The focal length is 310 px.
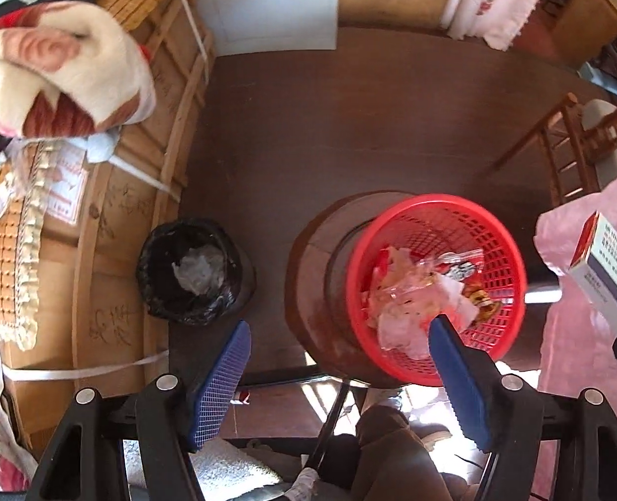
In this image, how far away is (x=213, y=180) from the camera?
0.93 meters

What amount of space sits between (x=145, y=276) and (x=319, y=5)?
0.99 m

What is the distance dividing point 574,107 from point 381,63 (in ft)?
2.47

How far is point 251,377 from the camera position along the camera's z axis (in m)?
0.82

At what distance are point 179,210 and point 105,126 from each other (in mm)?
556

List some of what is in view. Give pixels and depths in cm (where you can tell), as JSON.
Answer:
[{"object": "red mesh basket", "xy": [488, 243]}, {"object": "black-bagged bin", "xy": [190, 272], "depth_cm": 75.2}, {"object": "round wooden stool", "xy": [315, 252], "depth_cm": 47.5}]

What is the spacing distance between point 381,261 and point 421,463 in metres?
0.30

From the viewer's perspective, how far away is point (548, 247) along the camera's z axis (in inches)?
12.65

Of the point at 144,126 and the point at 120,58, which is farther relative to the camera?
the point at 144,126

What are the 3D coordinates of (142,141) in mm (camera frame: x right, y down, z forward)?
(-416, -262, 641)

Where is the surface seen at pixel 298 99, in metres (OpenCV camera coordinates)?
(-0.045, -0.524, 0.971)

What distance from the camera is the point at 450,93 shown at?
0.97 meters

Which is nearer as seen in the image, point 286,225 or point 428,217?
point 428,217

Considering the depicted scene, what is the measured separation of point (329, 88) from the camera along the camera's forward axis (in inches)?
38.48

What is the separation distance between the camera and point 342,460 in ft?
1.22

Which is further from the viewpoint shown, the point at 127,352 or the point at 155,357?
the point at 155,357

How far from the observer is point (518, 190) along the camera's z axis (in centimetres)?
87.7

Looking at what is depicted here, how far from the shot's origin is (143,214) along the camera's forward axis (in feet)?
2.26
